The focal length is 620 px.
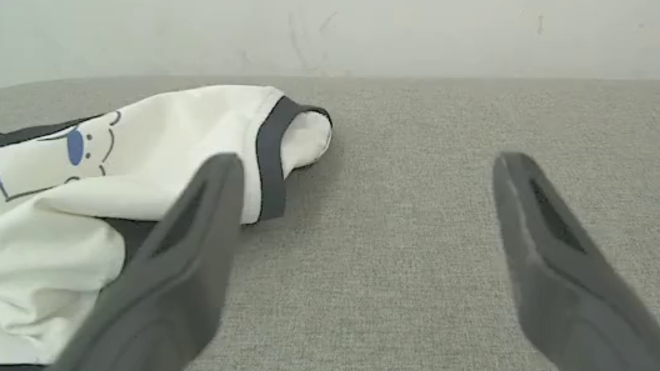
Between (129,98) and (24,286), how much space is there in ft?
0.868

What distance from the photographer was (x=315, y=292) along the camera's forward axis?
12.04 inches

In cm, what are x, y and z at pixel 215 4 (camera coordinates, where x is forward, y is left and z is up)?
(64.7, 12.2, 19.1)

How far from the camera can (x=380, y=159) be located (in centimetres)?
39.1

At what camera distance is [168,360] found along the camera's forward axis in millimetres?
80

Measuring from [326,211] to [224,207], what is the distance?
0.260 meters

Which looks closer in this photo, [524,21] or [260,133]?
[260,133]

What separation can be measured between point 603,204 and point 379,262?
132 millimetres

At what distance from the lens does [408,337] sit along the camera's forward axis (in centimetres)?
28.1

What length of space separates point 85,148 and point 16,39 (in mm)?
482

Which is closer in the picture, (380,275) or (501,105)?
(380,275)

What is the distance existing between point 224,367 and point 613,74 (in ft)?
1.769

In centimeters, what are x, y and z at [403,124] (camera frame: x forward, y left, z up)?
(42.7, -5.0, 4.2)

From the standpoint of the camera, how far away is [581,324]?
7.3cm

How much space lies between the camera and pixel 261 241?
0.339m

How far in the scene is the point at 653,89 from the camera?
0.459 meters

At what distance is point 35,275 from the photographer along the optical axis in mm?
272

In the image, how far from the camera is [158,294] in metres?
0.078

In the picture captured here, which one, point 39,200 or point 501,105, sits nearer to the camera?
point 39,200

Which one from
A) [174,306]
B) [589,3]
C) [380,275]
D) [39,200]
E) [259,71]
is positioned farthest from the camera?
[259,71]

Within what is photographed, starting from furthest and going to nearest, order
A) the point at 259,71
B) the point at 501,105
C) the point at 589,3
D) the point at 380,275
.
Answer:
the point at 259,71
the point at 589,3
the point at 501,105
the point at 380,275

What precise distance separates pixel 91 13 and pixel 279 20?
7.98 inches

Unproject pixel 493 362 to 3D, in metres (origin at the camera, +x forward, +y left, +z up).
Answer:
(0.268, -0.068, -0.074)
